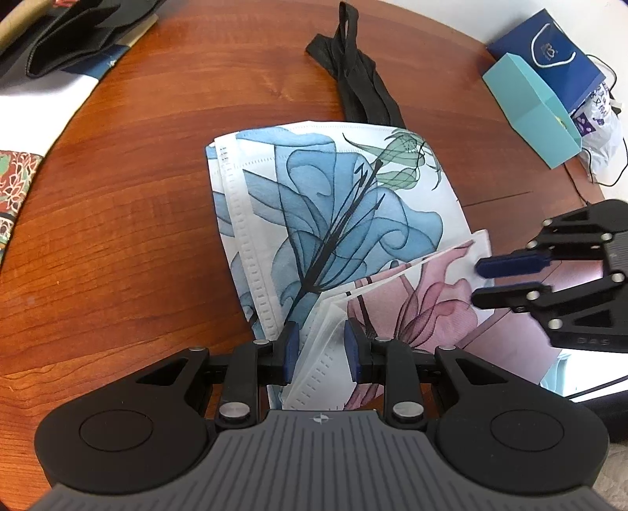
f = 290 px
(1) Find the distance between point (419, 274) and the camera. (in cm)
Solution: Around 19.3 cm
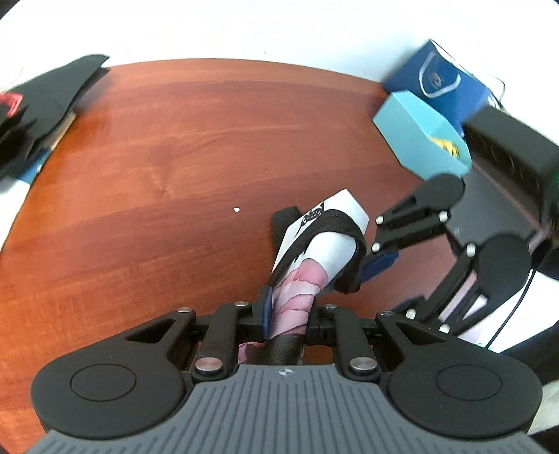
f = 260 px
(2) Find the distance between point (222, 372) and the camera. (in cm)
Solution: Around 5.7 cm
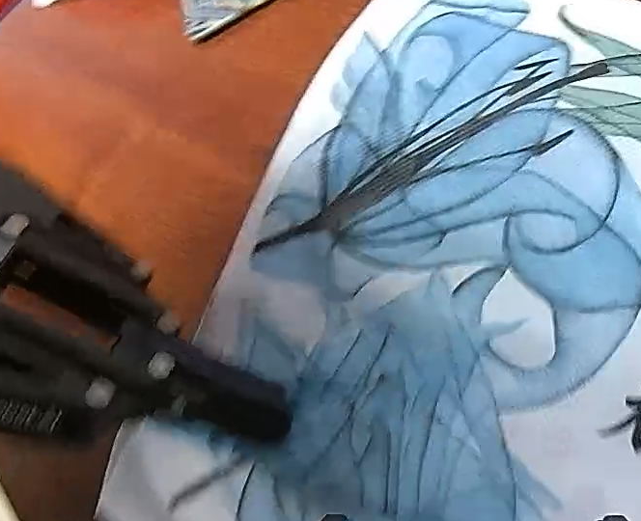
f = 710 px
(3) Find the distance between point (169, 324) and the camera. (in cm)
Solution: Around 23.4 cm
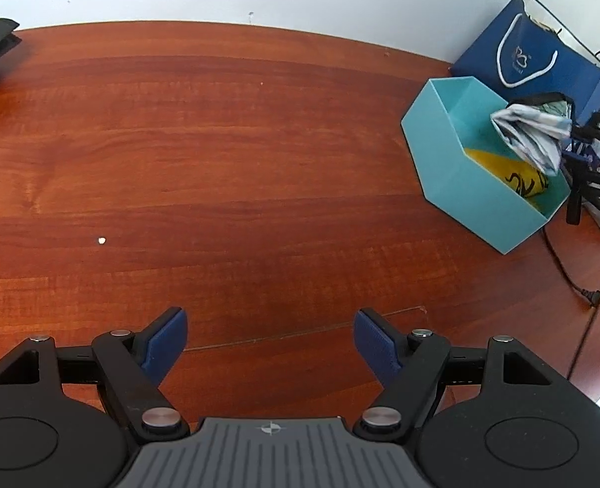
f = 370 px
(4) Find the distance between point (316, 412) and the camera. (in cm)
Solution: Around 26.8 cm
